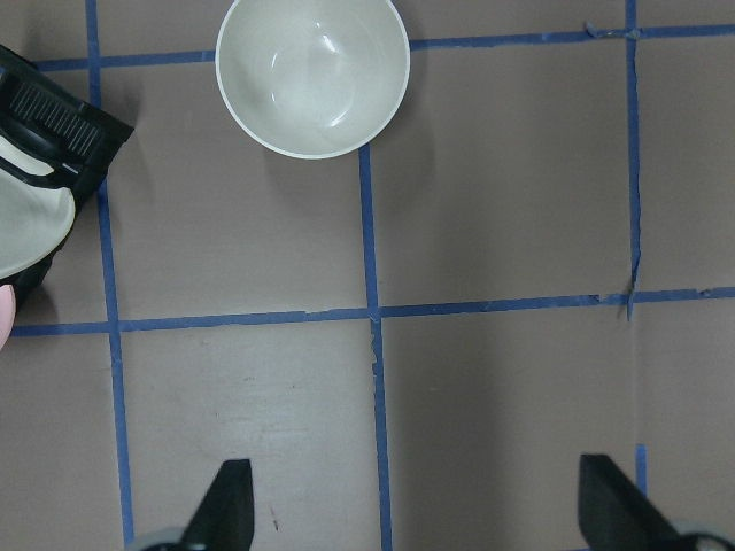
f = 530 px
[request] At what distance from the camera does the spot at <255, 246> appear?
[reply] 487 millimeters
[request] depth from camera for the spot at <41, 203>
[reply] 456 millimeters
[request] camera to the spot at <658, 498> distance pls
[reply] 499 millimeters
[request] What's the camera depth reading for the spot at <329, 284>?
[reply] 489 millimeters
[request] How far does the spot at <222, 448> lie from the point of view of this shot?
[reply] 495 millimeters
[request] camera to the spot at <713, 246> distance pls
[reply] 488 millimeters
